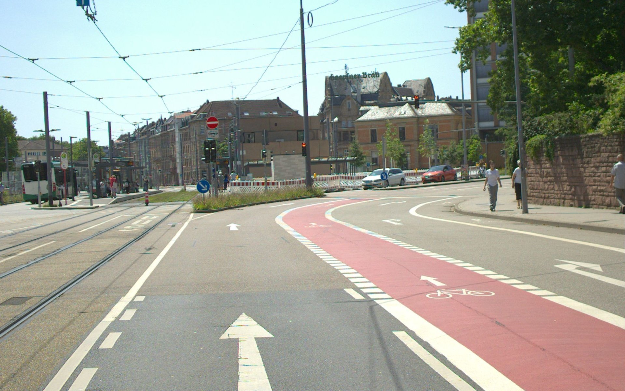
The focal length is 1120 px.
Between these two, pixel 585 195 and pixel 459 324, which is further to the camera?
pixel 585 195

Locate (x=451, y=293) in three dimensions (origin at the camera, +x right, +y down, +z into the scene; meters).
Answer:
(1.73, 1.24, 13.63)

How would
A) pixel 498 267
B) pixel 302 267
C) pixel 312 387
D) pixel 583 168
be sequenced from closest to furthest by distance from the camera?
pixel 312 387 < pixel 498 267 < pixel 302 267 < pixel 583 168

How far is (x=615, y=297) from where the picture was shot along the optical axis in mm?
12597

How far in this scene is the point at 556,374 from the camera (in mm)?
8167

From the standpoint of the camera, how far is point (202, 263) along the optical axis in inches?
775

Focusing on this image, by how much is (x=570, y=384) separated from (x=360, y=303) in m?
5.34

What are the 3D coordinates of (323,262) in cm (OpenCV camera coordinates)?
(22, 120, 1895)

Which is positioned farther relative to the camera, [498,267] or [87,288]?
[498,267]

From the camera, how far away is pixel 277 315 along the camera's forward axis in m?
11.9

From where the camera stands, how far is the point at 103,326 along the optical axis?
11.3m

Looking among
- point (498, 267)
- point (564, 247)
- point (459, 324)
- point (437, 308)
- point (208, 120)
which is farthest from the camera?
point (208, 120)

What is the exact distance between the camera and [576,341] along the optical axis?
377 inches

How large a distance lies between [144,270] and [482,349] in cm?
997

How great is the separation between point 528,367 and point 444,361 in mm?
703

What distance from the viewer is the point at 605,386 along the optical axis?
7.71 m

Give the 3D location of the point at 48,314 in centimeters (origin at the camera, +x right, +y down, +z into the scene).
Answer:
(-297, 138, 1264)

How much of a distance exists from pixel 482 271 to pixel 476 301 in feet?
12.4

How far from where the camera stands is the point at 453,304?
12478 mm

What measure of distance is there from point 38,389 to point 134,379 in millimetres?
713

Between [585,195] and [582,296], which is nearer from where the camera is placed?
[582,296]

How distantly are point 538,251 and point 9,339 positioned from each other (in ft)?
39.3

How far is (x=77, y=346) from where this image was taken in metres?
9.94
